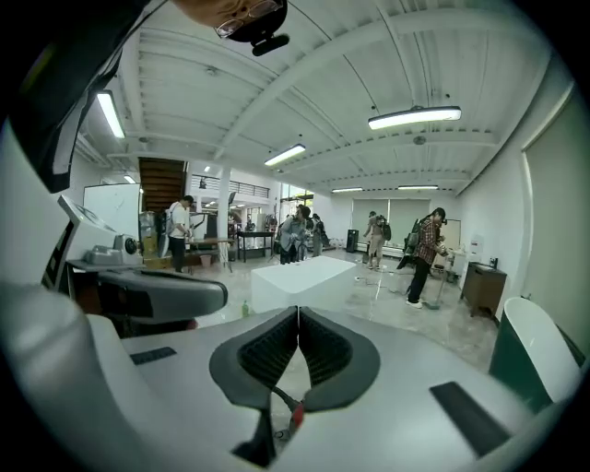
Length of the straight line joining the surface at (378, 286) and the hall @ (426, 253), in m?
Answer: 1.280 m
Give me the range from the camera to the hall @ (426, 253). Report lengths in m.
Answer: 1.516 m
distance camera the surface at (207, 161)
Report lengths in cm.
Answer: 282.2 cm
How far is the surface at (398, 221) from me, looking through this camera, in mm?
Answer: 4498 mm
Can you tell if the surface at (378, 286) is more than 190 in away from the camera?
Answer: no
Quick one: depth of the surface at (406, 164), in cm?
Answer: 272.4 cm
